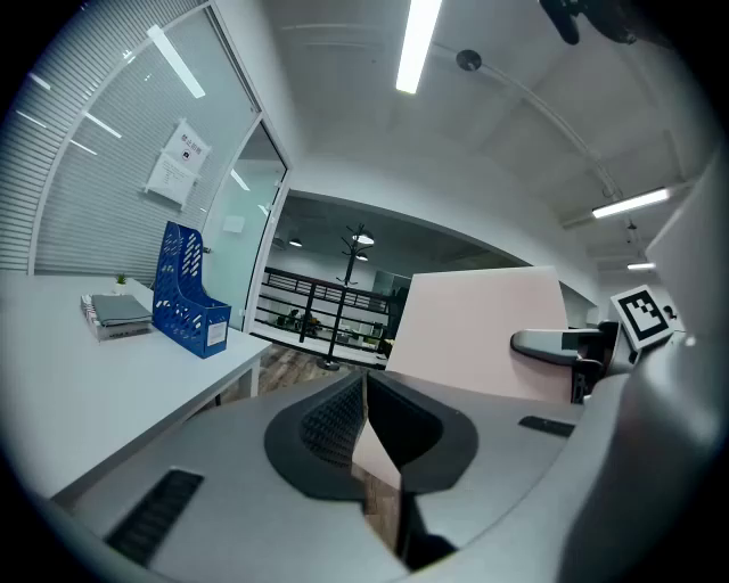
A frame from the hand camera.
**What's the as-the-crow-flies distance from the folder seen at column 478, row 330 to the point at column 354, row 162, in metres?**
Approximately 2.771 metres.

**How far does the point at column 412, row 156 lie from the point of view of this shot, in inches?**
The point at column 412, row 156 sits about 88.3 inches away.

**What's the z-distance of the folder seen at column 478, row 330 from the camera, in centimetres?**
Roughly 18.4 centimetres from the viewpoint.

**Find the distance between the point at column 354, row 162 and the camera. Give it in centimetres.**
218.5 centimetres from the camera.

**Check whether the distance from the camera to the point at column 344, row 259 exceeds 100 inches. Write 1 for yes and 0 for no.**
1

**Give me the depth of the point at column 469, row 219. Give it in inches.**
92.2 inches or so.

